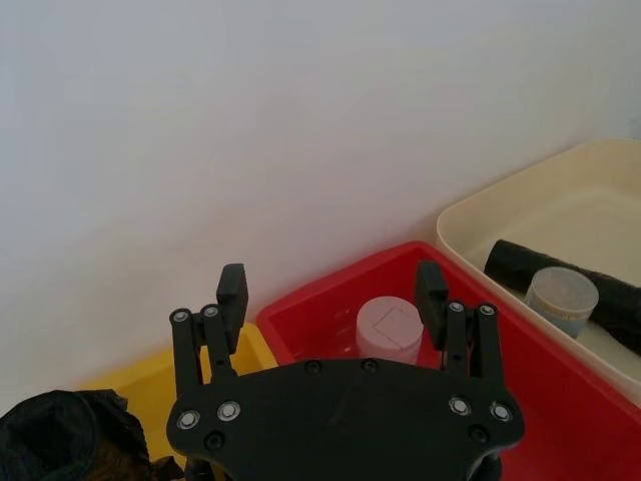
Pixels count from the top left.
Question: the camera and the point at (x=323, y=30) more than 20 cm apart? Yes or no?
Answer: yes

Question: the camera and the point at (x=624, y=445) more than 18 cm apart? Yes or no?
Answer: yes

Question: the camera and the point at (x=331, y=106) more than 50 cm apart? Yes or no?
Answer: no

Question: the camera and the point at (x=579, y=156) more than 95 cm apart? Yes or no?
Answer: no

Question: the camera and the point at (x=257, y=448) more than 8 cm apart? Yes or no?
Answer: yes

